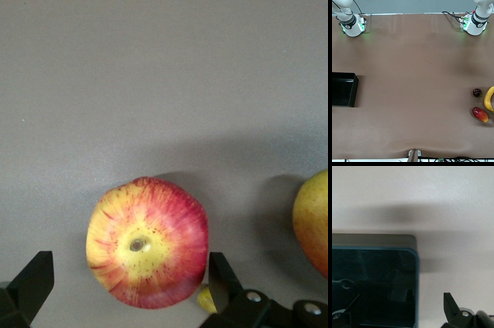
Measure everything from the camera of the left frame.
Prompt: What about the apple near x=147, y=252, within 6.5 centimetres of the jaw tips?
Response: yep

